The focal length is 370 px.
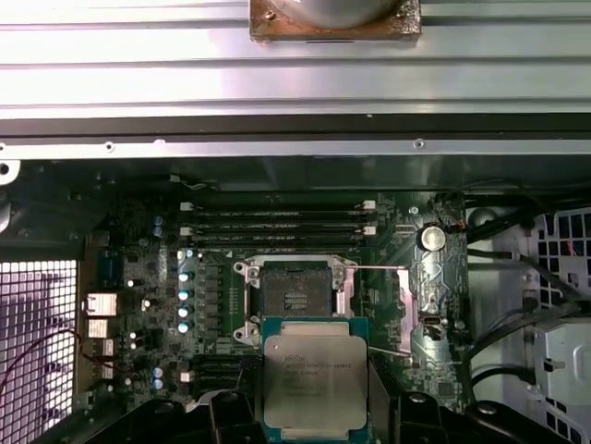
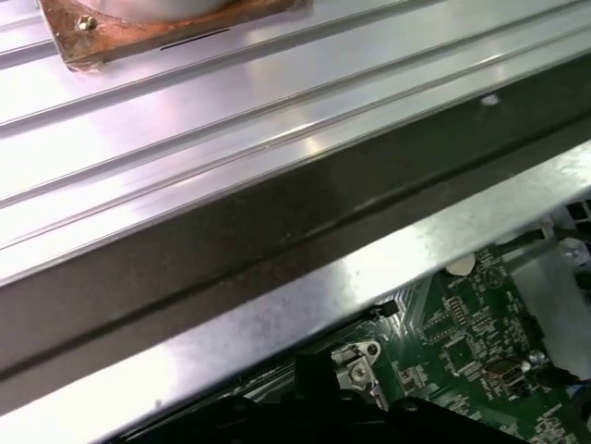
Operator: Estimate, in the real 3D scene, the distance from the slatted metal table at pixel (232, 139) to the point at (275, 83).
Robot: Approximately 46 millimetres.
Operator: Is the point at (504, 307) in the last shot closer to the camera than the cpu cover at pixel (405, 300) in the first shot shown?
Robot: Yes.
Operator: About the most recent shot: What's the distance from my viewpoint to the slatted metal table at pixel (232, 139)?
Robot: Approximately 220 millimetres.
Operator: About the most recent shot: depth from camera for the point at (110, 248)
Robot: Approximately 195 millimetres.
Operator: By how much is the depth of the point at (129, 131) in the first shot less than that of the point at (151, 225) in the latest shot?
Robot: 39 millimetres.
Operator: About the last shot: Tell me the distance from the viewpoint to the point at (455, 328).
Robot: Approximately 203 millimetres.
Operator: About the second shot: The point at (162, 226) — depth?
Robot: Approximately 202 millimetres.
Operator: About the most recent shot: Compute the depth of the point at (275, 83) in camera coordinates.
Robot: Approximately 230 millimetres.
